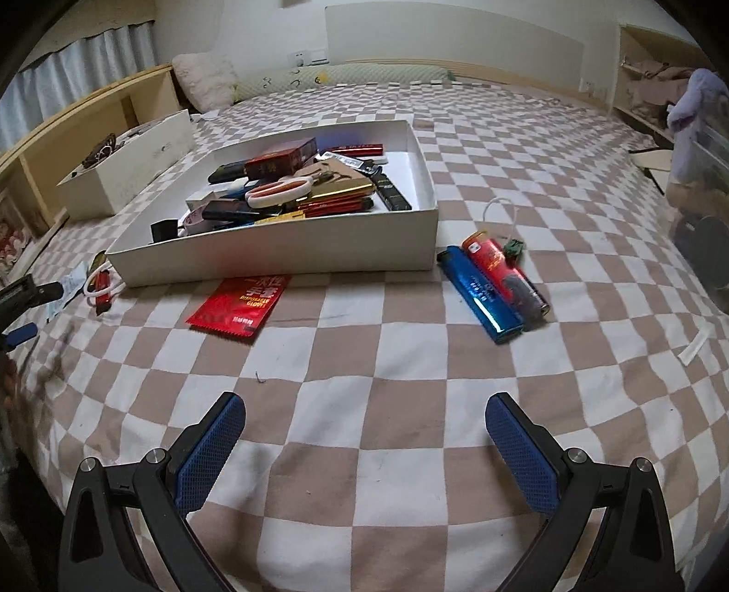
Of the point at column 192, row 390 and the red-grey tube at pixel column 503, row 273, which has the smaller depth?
the point at column 192, row 390
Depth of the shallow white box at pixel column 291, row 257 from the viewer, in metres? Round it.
0.19 m
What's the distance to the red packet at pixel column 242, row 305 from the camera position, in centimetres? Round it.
18 cm
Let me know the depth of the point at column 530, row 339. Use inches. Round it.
6 in
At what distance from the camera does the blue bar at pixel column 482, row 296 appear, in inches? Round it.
7 in
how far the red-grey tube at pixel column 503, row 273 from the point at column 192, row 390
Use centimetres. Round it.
21 cm
